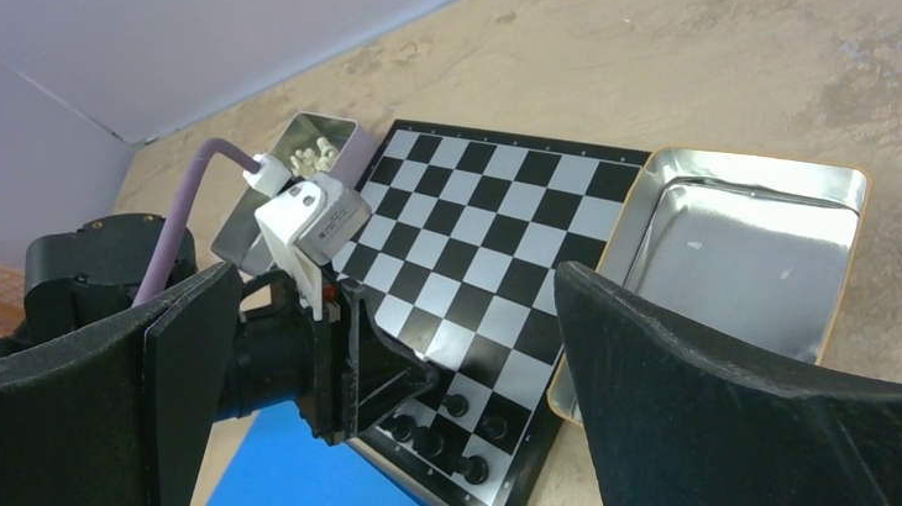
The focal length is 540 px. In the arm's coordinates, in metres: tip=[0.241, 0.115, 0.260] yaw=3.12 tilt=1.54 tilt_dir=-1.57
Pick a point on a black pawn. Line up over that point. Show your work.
Black pawn: at (470, 465)
Going straight down, the gripper lands at: (618, 452)
Error right in the image ~ -0.084 m
Error up in the image ~ -0.002 m
Image right, in the arm's axes = (cos(yaw), sin(yaw)) = (cos(3.12), sin(3.12)) = (-1.000, 0.022)
Image up, in the arm's axes = (-sin(yaw), cos(yaw)) = (-0.022, -1.000)
Move = error right * image right + error up * image up = -0.084 * (-1.000, 0.022) + (-0.002) * (-0.022, -1.000) = (0.084, 0.000) m
Goal = tip + move = (0.241, 0.115) + (0.084, 0.000) = (0.325, 0.115) m
Distance to move = sqrt(0.084**2 + 0.000**2) = 0.084 m
Already lined up (within 0.02 m)? 0.084 >= 0.02, so no
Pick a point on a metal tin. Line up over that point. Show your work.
Metal tin: at (735, 231)
Going straight down, the gripper lands at: (618, 452)
Error right in the image ~ 0.103 m
Error up in the image ~ 0.121 m
Image right, in the arm's axes = (cos(yaw), sin(yaw)) = (cos(3.12), sin(3.12)) = (-1.000, 0.022)
Image up, in the arm's axes = (-sin(yaw), cos(yaw)) = (-0.022, -1.000)
Move = error right * image right + error up * image up = 0.103 * (-1.000, 0.022) + 0.121 * (-0.022, -1.000) = (-0.106, -0.119) m
Goal = tip + move = (0.241, 0.115) + (-0.106, -0.119) = (0.135, -0.004) m
Distance to move = sqrt((-0.106)**2 + (-0.119)**2) = 0.159 m
Already lined up (within 0.02 m)? 0.159 >= 0.02, so no
